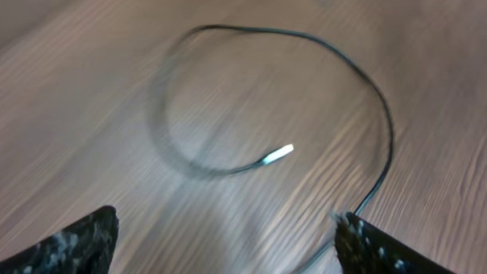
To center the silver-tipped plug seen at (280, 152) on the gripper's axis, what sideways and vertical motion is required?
right by 61mm; down by 91mm
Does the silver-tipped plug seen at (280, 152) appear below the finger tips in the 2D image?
no
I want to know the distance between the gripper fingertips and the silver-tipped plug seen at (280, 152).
227mm
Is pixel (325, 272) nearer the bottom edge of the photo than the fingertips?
yes
